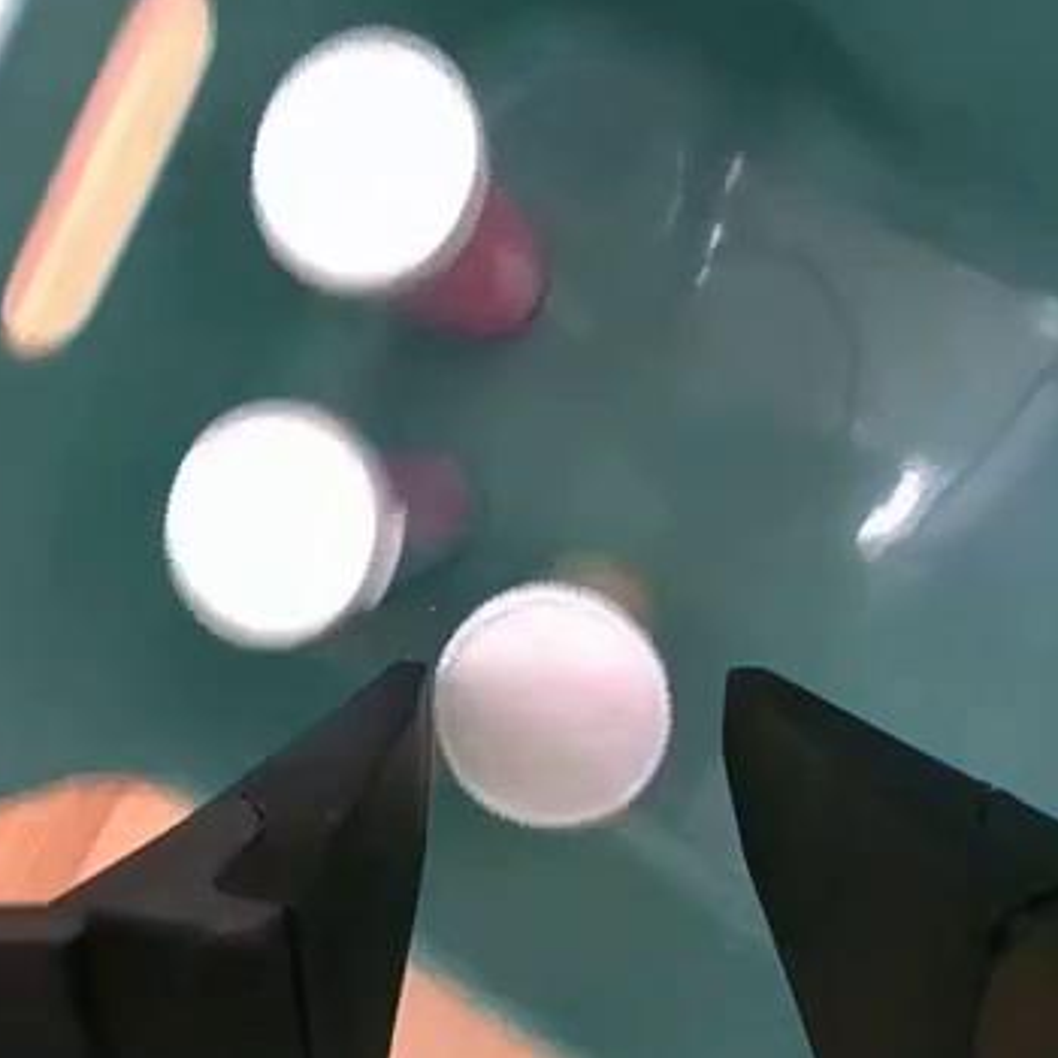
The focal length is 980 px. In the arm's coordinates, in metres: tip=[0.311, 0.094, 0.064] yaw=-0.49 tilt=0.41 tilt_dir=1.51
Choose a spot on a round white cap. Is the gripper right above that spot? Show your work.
Round white cap: at (554, 693)
Spot straight below the gripper: (582, 705)
Error right in the picture ≈ -0.003 m
Error up in the picture ≈ 0.003 m
Picture right, in the arm's axes = (cos(yaw), sin(yaw)) = (cos(-0.49), sin(-0.49)) = (0.882, -0.471)
Picture up, in the arm's axes = (-sin(yaw), cos(yaw)) = (0.471, 0.882)
Move = error right × picture right + error up × picture up = -0.003 × (0.882, -0.471) + 0.003 × (0.471, 0.882) = (-0.001, 0.004) m
New position = tip + move = (0.311, 0.094) + (-0.001, 0.004) = (0.310, 0.098) m
Length of the move = √((-0.001)² + 0.004²) = 0.004 m
Lined up (within 0.02 m)? 0.004 < 0.02, so yes
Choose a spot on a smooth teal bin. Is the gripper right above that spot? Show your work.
Smooth teal bin: at (971, 385)
Spot straight below the gripper: (582, 705)
Error right in the picture ≈ 0.056 m
Error up in the picture ≈ 0.044 m
Picture right, in the arm's axes = (cos(yaw), sin(yaw)) = (cos(-0.49), sin(-0.49)) = (0.882, -0.471)
Picture up, in the arm's axes = (-sin(yaw), cos(yaw)) = (0.471, 0.882)
Move = error right × picture right + error up × picture up = 0.056 × (0.882, -0.471) + 0.044 × (0.471, 0.882) = (0.070, 0.012) m
New position = tip + move = (0.311, 0.094) + (0.070, 0.012) = (0.381, 0.106) m
Length of the move = √(0.070² + 0.012²) = 0.071 m
Lined up (within 0.02 m)? 0.071 ≥ 0.02, so no
